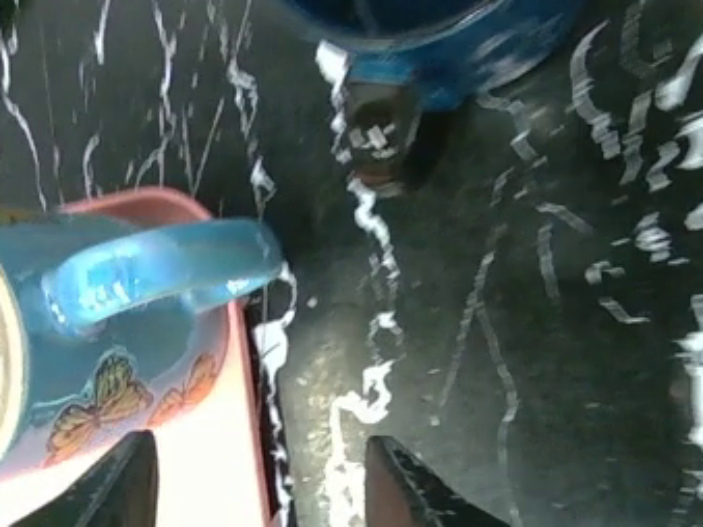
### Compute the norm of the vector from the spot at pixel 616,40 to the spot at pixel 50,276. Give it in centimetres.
Approx. 18.3 centimetres

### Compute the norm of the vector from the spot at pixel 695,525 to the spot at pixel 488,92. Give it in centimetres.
Approx. 15.1 centimetres

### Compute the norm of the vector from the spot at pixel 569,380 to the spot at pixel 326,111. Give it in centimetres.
Approx. 12.4 centimetres

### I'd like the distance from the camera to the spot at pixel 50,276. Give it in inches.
Approx. 8.4 inches

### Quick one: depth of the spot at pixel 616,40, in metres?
Approx. 0.264 metres

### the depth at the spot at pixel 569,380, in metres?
Approx. 0.267 metres

